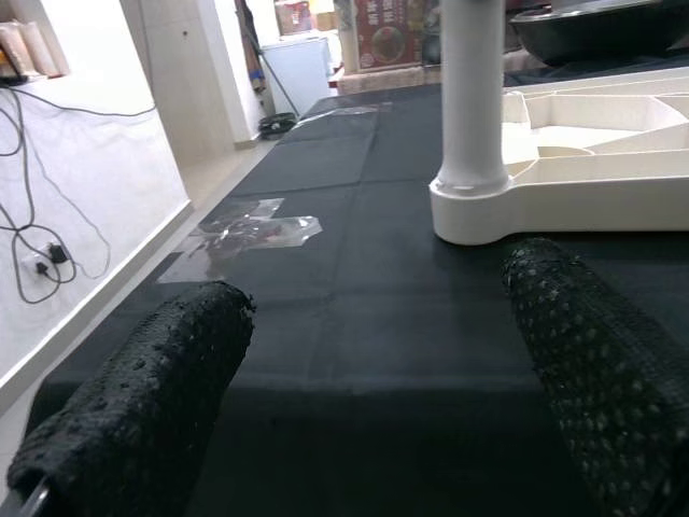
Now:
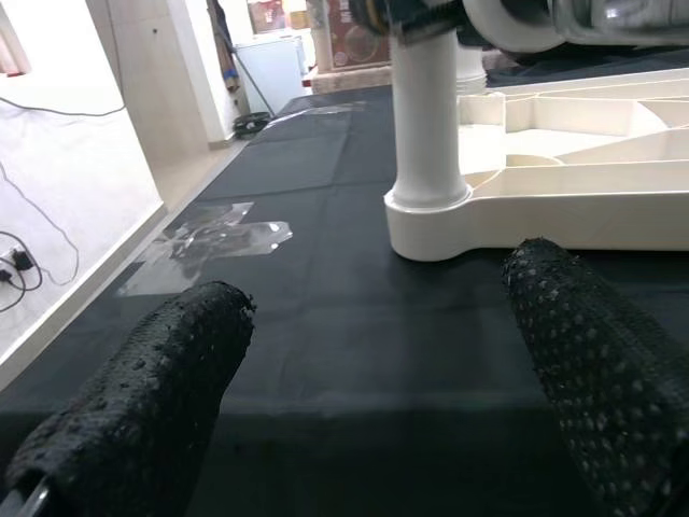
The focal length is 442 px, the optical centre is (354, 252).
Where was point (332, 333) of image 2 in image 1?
[361, 319]
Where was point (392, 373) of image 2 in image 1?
[419, 356]
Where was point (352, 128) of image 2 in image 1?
[379, 128]
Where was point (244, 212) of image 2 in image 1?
[276, 208]
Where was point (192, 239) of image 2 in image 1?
[226, 232]
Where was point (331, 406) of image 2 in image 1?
[361, 385]
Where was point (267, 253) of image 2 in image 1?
[298, 245]
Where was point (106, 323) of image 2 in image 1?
[149, 307]
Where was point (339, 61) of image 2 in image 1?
[366, 63]
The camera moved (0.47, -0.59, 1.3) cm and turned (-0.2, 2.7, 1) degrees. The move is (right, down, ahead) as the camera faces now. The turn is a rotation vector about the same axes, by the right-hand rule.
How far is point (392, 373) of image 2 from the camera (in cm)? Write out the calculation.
Same point in image 1: (419, 356)
Lens distortion: small
Corrected for the turn = (419, 356) rotated by (0.2, -2.7, -1) degrees = (400, 353)
Disparity in y = 353 - 373 = -20 px
Pixels from centre = 353 - 252 = 101 px
Depth = (focal length · move down - pixels from centre · move ahead) / disparity = (442 · (-0.59) - 101 · 1.3) / (-20) = (-260.78 - 131.3) / (-20) = -392.08 / (-20) = 19.6 cm
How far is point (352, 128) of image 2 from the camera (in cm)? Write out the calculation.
Same point in image 1: (379, 128)
Lens distortion: small
Corrected for the turn = (379, 128) rotated by (0.2, -2.7, -1) degrees = (356, 126)
Disparity in x = 356 - 352 = 4 px, too small to triangulate
Depth by eye ≈ 61.4 cm
